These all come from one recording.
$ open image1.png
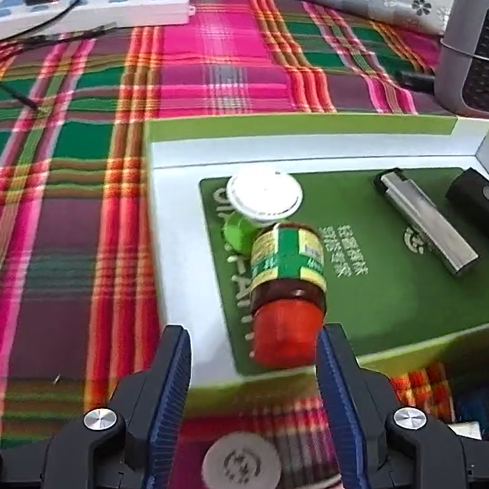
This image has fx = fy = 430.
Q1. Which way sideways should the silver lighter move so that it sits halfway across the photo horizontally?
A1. left

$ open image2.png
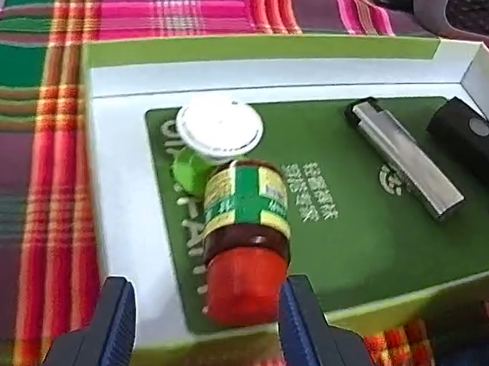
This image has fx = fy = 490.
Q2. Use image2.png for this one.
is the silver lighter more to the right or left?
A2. right

